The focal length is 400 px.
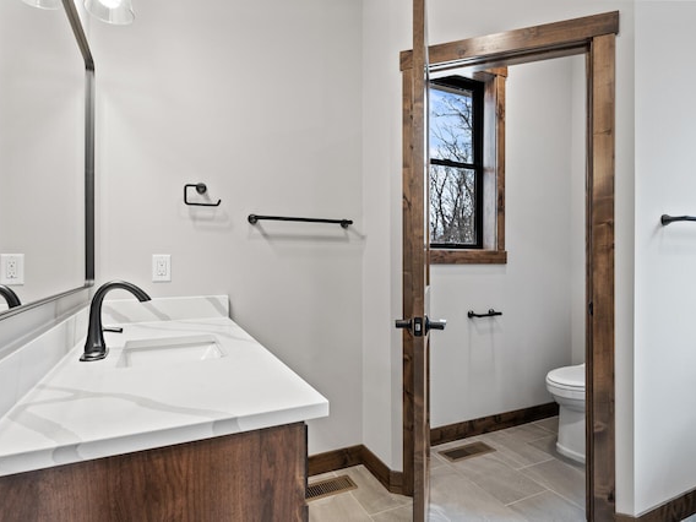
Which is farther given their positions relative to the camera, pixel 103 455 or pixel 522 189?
pixel 522 189

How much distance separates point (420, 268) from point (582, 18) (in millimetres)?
1279

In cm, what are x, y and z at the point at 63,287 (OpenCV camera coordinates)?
(-87, 8, 123)

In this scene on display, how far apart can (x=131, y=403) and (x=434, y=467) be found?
75.4 inches

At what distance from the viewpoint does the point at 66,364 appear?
1.09 m

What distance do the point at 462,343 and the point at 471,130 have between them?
4.74ft

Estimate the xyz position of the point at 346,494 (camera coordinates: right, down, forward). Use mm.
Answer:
(-9, 1146, 1969)

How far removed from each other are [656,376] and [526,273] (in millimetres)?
1203

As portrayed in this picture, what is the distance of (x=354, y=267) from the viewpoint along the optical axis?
2273 mm

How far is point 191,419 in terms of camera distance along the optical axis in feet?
2.27

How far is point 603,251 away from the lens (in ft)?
5.32

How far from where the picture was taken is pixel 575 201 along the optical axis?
296 cm

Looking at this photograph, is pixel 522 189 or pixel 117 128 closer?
pixel 117 128

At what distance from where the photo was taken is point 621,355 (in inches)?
63.1

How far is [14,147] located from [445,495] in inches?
83.6

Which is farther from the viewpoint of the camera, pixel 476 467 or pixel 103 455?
pixel 476 467

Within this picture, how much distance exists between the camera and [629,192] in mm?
1579

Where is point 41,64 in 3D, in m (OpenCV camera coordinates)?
(-0.81, -0.52, 1.06)

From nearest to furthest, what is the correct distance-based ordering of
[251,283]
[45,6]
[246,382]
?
[246,382] → [45,6] → [251,283]

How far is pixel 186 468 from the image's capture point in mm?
684

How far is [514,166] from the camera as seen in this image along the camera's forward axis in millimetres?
2735

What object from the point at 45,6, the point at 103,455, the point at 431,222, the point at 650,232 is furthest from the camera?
the point at 431,222

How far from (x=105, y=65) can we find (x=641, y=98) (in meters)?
2.20
